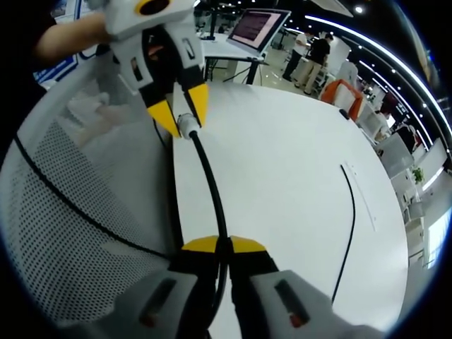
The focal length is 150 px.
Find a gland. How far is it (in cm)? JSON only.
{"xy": [185, 125], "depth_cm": 14.0}
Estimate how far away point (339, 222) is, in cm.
28.1
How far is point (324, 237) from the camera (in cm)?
25.5
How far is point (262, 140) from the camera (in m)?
0.380
